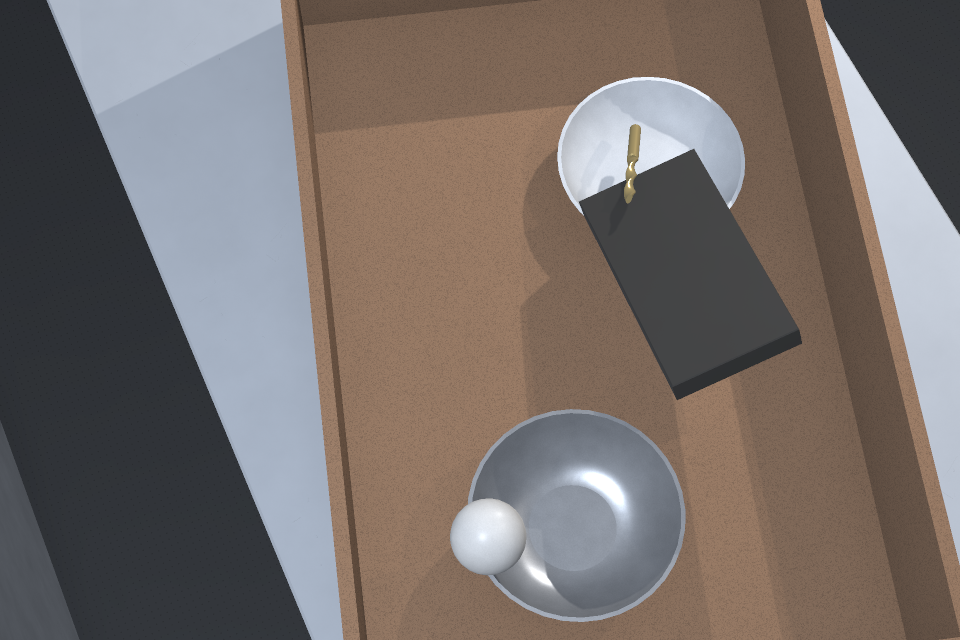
[request] The bowl @ 584,513 — depth? Report lengths in millimetres.
[reply] 1153 mm from the camera.
[request] The ball @ 488,536 — depth? Report lengths in millimetres.
[reply] 1053 mm from the camera.
[request] The box @ 689,275 — depth? Report lengths in millimetres.
[reply] 1135 mm from the camera.
[request] The surface at 401,225 — depth? Report lengths in millimetres.
[reply] 1242 mm from the camera.
[request] The surface at 405,187 — depth? Report lengths in millimetres.
[reply] 1255 mm from the camera.
[request] The surface at 863,403 — depth? Report lengths in millimetres.
[reply] 1161 mm from the camera.
